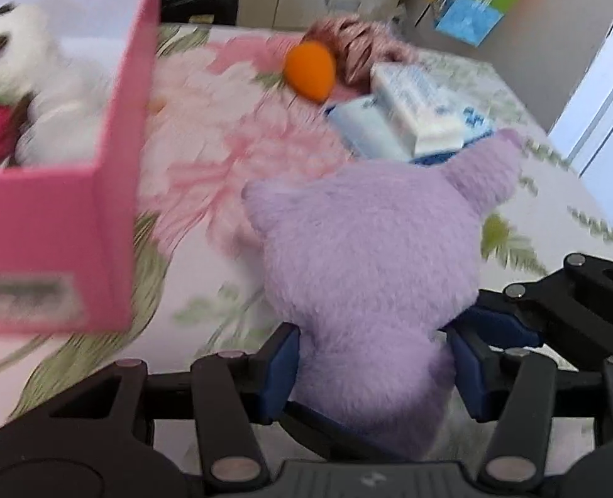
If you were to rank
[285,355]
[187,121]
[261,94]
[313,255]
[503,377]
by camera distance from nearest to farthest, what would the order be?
1. [503,377]
2. [285,355]
3. [313,255]
4. [187,121]
5. [261,94]

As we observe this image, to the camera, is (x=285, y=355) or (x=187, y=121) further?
(x=187, y=121)

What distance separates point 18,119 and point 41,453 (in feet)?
0.82

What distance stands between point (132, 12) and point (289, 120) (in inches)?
6.76

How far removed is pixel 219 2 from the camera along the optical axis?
790 millimetres

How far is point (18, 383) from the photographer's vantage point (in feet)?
0.61

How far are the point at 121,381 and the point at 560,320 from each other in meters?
0.13

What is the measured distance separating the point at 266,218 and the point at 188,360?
8.8cm

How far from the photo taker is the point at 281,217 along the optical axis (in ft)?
0.52

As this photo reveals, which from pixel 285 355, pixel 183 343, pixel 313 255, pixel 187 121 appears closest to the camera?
pixel 285 355

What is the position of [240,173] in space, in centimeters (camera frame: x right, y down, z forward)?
(-4.3, -4.8, 29.7)

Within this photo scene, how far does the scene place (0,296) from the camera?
0.546 ft

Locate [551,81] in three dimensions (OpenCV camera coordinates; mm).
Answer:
(420, -291, 697)

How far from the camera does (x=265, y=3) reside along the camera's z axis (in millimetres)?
1042

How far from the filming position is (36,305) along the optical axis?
17.6 centimetres

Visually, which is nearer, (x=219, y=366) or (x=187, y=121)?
(x=219, y=366)

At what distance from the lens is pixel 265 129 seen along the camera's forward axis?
329mm

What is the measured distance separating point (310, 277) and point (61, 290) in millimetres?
105

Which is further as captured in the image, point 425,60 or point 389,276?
point 425,60

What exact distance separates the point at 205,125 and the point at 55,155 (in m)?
0.12

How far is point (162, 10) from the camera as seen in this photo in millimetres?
752

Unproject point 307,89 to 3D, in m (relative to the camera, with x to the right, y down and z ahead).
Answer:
(-0.001, -0.123, 0.350)

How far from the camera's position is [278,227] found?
15.7 centimetres
